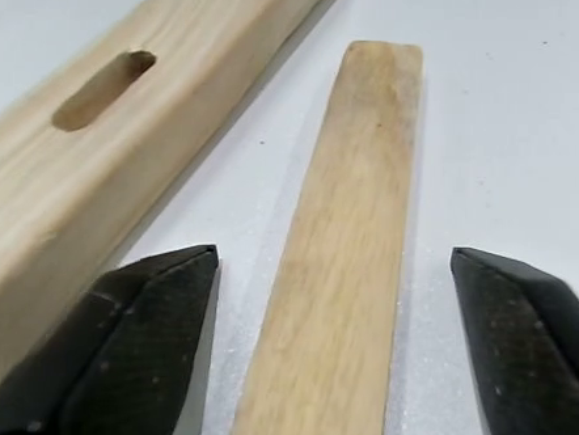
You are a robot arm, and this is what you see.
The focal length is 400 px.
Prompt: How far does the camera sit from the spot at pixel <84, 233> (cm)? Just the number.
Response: 9.6

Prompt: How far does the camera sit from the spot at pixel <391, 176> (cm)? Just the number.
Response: 10.1

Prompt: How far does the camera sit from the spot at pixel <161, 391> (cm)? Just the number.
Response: 7.6

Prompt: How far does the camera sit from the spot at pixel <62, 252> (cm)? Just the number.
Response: 9.2

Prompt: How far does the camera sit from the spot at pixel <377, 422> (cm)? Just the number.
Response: 6.8

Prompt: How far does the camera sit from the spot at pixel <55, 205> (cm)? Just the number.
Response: 9.2

